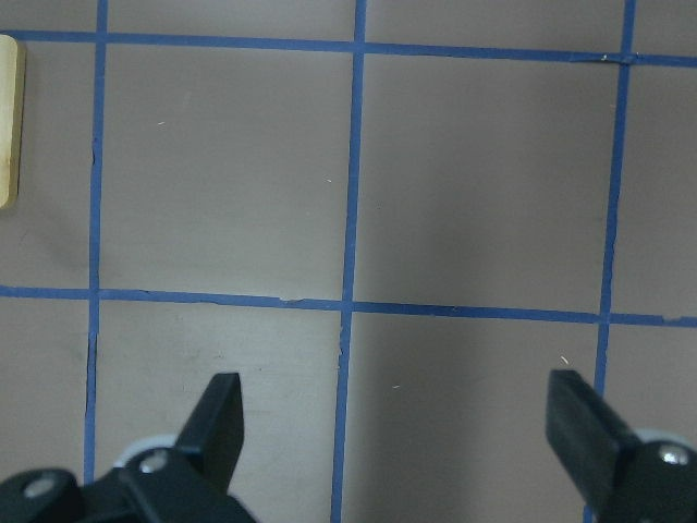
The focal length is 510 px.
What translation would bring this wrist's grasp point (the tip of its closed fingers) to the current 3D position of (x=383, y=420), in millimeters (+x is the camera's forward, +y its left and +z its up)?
(318, -13, -111)

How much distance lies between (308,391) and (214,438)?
37.0 centimetres

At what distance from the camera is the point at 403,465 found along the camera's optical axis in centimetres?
47.9

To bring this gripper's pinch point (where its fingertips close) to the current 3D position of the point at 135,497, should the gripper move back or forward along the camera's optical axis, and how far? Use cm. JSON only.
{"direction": "back", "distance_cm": 7.0}

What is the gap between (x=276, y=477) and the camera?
18.97 inches

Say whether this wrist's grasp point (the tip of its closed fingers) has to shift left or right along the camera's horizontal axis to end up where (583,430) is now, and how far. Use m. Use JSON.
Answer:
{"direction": "right", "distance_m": 0.042}

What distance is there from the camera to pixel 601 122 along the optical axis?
0.461 meters

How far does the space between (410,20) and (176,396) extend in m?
0.408

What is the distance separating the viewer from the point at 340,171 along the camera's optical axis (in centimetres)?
46.8

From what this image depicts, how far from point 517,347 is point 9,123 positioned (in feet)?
1.669

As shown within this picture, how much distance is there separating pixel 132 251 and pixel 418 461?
332mm

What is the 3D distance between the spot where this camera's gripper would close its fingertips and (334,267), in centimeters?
31.6

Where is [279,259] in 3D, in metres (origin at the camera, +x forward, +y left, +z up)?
(0.472, 0.072, 0.000)

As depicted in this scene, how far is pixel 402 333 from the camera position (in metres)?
0.473

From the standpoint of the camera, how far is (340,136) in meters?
0.466

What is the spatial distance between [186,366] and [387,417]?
194 millimetres

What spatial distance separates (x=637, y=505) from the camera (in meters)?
0.079

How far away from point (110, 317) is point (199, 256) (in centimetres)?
10.3

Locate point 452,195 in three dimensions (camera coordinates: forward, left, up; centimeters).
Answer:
(46.6, -8.7, 5.9)

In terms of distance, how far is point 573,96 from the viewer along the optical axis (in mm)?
460

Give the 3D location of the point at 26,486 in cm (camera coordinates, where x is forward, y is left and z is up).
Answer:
(9.1, 5.9, -4.1)

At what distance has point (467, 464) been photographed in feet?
1.566
